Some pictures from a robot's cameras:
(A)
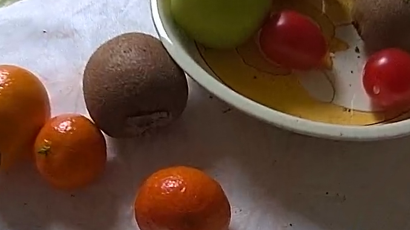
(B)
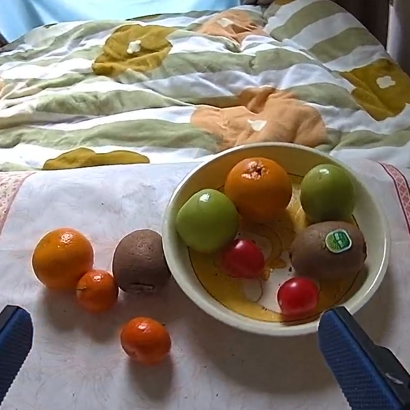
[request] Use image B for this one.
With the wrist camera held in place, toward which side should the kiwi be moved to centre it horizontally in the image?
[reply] Right.
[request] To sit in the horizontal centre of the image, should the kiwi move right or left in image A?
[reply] Right.
